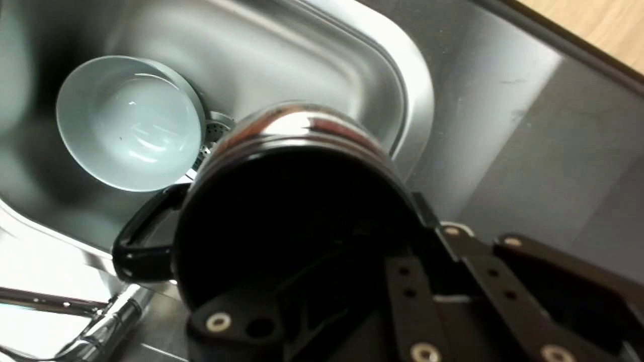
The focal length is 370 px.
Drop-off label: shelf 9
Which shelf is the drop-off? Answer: The drop-off is shelf 9.
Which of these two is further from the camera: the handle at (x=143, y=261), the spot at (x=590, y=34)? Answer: It would be the spot at (x=590, y=34).
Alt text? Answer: A gripper holds a dark, handled cup over a metal sink with a pale bowl in it.
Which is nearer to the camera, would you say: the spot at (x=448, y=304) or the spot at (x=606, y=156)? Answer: It looks like the spot at (x=448, y=304) is nearer.
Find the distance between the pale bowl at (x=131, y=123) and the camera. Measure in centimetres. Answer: It's 52.7 cm away.
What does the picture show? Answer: The picture shows a close-up view of a metal sink containing a pale bowl, with a dark mug-like vessel in front and black gripper parts at the bottom edge.
